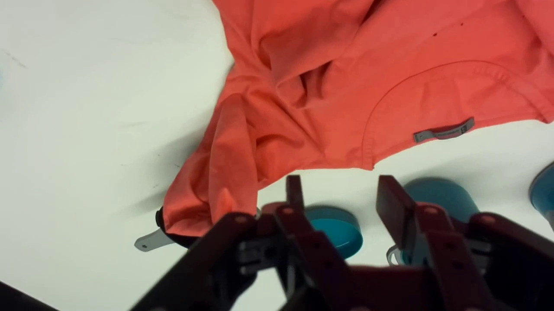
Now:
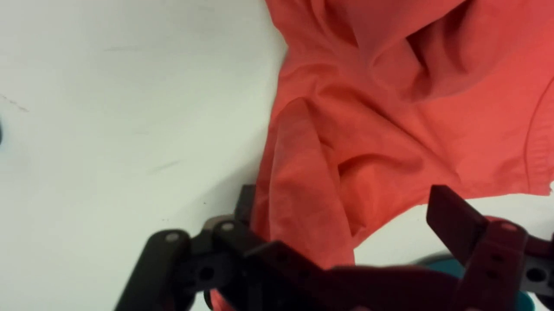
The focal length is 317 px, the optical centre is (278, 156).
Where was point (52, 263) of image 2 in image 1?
[8, 194]
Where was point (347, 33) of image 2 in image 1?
[269, 63]
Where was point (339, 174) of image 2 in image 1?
[256, 144]
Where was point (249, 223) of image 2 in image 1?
on the gripper
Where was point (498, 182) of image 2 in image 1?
[347, 160]
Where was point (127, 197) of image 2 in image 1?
[95, 144]
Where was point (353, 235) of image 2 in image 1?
[258, 181]
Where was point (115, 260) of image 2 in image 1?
[71, 195]
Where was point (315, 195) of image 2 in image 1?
[239, 155]
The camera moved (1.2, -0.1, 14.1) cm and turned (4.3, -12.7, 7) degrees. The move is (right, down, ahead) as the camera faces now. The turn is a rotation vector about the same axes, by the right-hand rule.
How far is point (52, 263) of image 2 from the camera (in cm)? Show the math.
In image 1: (8, 194)
Lens distortion: small
Without the rotation = (8, 194) rotated by (-4.3, 12.7, -7) degrees = (115, 236)
Parallax in x = 115 - 52 = 63 px
Pixels from centre = 115 - 278 = -163 px
Depth = (focal length · move right - pixels from centre · move ahead) / parallax = (317 · 1.2 - (-163) · 14.1) / 63 = (380.4 - (-2298.3)) / 63 = 2678.7 / 63 = 42.5 cm
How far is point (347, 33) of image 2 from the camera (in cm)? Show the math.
In image 1: (269, 63)
Lens distortion: small
Without the rotation = (269, 63) rotated by (-4.3, 12.7, -7) degrees = (329, 85)
Parallax in y = 85 - 33 = 52 px
Pixels from centre = 85 - 156 = -71 px
Depth = (focal length · move down - pixels from centre · move ahead) / parallax = (317 · (-0.1) - (-71) · 14.1) / 52 = (-31.7 - (-1001.1)) / 52 = 969.4 / 52 = 18.6 cm
